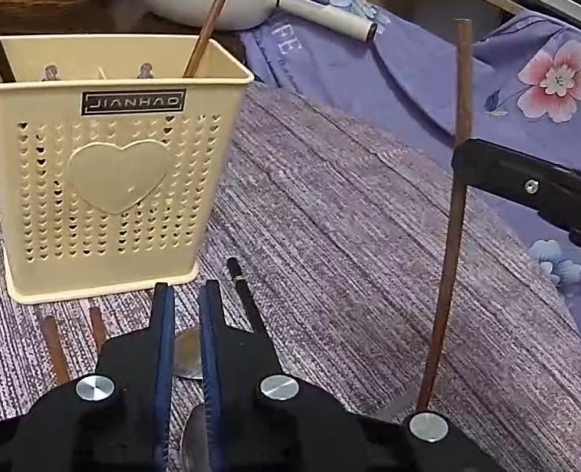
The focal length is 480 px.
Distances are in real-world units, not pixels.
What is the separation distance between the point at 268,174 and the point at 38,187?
0.894 ft

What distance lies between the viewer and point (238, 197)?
1.395 feet

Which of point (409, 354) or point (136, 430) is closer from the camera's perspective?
point (136, 430)

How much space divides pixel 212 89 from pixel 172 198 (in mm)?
73

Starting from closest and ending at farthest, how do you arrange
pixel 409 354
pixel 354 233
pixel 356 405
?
pixel 356 405
pixel 409 354
pixel 354 233

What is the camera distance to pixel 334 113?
62.8 cm

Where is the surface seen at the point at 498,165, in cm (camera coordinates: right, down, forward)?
(8.3, -2.5, 17.6)

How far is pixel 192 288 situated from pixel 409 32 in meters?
0.739

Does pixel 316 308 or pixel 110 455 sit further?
pixel 316 308

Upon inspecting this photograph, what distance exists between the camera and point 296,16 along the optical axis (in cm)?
78.7

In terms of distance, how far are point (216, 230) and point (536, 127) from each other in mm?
624

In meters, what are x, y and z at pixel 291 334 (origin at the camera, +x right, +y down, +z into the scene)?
(0.002, 0.067, 0.324)

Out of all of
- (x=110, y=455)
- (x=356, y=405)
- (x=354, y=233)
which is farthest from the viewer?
(x=354, y=233)

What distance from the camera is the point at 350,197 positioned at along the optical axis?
0.478 m

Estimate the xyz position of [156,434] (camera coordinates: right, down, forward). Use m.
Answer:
(-0.021, 0.034, 0.073)

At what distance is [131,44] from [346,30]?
58.8cm

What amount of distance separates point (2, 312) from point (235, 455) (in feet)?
0.829

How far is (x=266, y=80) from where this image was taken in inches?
31.07

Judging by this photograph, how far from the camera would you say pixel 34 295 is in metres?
0.274

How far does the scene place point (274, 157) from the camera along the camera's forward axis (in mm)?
498

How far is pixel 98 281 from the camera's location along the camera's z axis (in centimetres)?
29.3

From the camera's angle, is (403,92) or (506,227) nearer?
(506,227)

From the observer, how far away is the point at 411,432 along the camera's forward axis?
7.3 cm
